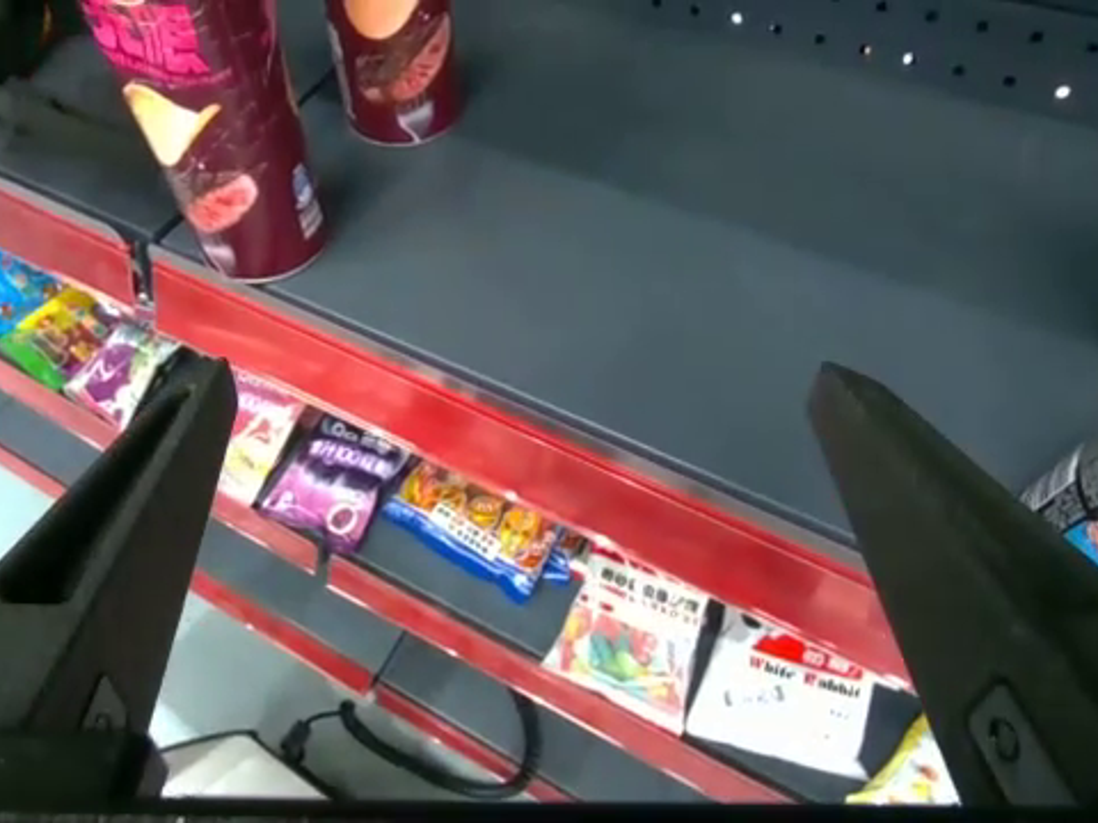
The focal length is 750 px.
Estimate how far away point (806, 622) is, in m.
0.295
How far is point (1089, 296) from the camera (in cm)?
33.0
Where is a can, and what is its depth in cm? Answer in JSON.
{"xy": [193, 49], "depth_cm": 26.1}
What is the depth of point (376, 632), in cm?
108.9
